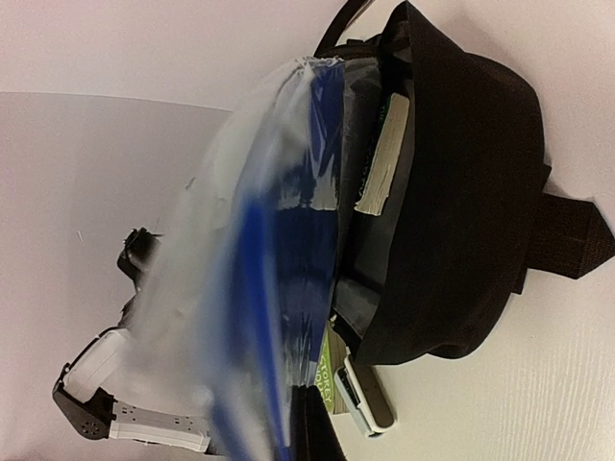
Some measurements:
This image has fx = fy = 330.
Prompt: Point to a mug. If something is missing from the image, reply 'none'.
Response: none

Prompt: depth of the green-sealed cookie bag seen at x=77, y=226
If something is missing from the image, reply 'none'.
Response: none

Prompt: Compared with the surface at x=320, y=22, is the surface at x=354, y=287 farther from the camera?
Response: no

